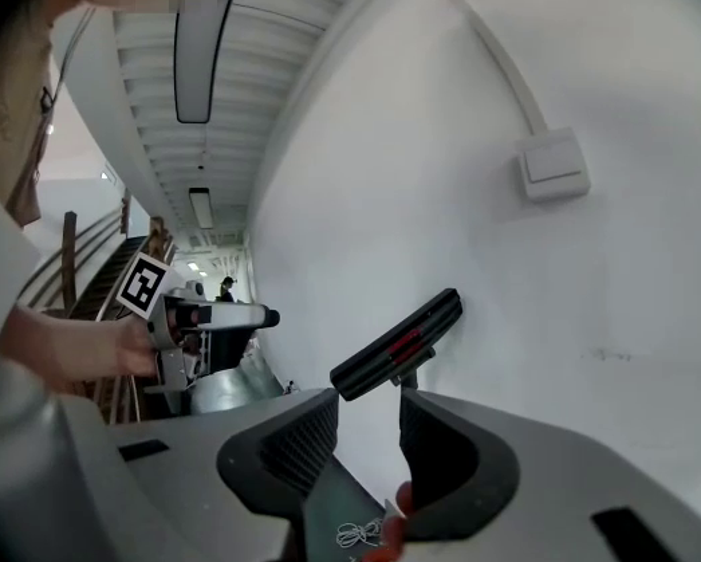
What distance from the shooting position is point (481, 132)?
26.7 centimetres

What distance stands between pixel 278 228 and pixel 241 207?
219.3 cm

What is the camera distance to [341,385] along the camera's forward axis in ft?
0.93

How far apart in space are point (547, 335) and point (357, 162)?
0.63 m

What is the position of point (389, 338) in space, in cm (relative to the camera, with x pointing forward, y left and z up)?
(30.5, -6.0, -9.0)

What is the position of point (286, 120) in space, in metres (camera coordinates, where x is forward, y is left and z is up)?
(1.171, 0.453, 1.086)

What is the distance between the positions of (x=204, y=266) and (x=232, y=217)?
7.010 ft

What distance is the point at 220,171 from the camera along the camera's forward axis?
1.94m

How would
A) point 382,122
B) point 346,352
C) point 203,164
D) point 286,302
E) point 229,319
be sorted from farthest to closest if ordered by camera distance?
1. point 203,164
2. point 286,302
3. point 346,352
4. point 382,122
5. point 229,319

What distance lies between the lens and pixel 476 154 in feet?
0.93

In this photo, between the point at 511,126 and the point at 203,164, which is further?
the point at 203,164

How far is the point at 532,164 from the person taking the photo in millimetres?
185

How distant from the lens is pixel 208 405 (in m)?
1.98

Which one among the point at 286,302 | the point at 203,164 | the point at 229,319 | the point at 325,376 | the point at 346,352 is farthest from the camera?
the point at 203,164

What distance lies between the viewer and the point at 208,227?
2672 millimetres

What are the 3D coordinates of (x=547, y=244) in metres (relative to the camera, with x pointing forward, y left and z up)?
(0.213, -0.279, 0.057)

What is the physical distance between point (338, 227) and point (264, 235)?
56.07 inches

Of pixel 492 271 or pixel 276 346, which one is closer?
pixel 492 271

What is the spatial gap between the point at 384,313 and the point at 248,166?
2339 mm

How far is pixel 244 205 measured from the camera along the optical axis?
9.905ft

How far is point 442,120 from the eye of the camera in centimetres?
32.4

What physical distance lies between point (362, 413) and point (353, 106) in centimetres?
111.7

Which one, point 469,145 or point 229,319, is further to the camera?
point 469,145
